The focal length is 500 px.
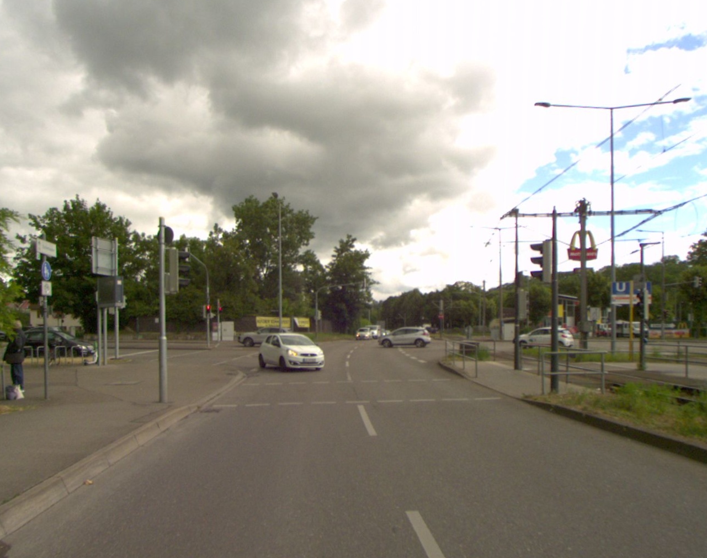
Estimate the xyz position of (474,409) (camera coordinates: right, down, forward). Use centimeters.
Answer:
(244, 268, 1011)

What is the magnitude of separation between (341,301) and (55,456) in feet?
208

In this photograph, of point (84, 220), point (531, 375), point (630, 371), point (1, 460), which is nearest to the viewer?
point (1, 460)

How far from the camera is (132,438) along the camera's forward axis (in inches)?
271

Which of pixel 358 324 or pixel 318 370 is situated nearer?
pixel 318 370

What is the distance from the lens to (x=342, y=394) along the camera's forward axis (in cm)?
1273

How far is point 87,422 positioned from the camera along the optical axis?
812cm

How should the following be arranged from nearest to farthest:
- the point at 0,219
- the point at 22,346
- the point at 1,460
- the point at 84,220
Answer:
the point at 1,460, the point at 0,219, the point at 22,346, the point at 84,220

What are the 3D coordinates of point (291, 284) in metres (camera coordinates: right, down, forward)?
(-7.58, 0.81, 59.86)

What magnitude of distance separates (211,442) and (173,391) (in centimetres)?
654

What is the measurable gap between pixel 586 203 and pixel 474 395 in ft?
58.6

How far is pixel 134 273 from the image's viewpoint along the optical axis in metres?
52.0

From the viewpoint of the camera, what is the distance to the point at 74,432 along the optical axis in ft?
23.5

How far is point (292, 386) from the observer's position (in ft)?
48.2

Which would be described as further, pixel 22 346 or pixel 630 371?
pixel 630 371

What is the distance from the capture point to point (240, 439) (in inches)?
298

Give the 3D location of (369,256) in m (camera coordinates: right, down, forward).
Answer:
(1.83, -2.68, 66.35)

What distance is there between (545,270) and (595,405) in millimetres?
2933

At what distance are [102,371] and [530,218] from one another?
70.4ft

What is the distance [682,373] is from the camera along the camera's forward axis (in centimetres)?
1698

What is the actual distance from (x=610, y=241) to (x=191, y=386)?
21704 millimetres

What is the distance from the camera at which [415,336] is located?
3914cm

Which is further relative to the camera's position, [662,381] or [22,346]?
[662,381]
